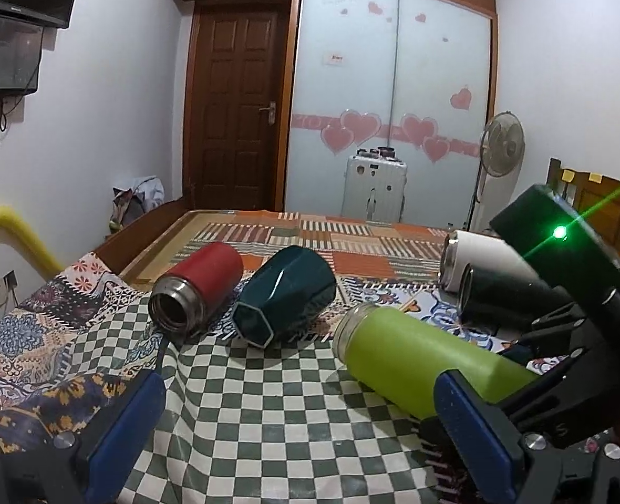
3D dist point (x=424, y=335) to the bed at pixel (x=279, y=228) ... 107.1 cm.
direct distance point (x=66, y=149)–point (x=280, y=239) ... 114.2 cm.
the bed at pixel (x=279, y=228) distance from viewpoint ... 124.8 cm.
